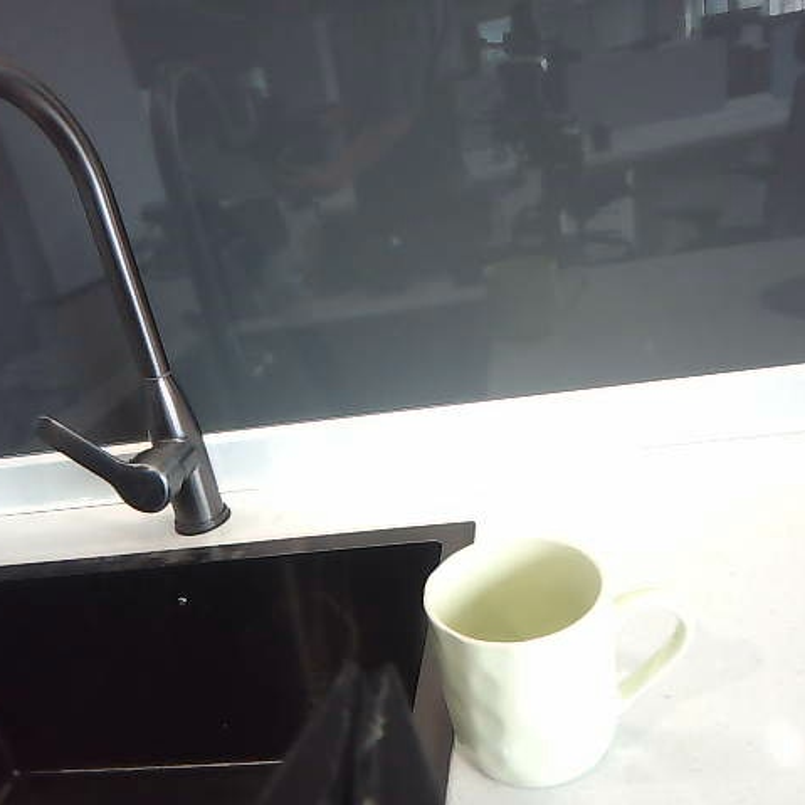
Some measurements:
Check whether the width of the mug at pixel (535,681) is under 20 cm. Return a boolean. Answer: True
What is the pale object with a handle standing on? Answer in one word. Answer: Countertop
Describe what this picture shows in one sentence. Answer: A pale mug stands on a white countertop beside a black sink with a dark metal faucet, in front of a glossy dark grey wall panel.
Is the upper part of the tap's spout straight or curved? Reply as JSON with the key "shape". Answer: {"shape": "curved"}
